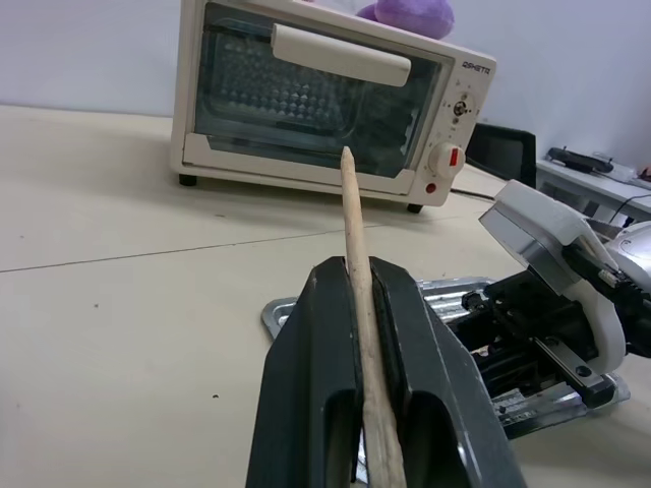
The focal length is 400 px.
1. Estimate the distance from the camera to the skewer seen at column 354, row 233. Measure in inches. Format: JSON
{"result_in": 4.0}
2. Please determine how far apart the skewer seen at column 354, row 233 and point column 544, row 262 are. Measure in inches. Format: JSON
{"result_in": 4.6}
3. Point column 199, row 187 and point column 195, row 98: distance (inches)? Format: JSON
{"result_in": 3.6}
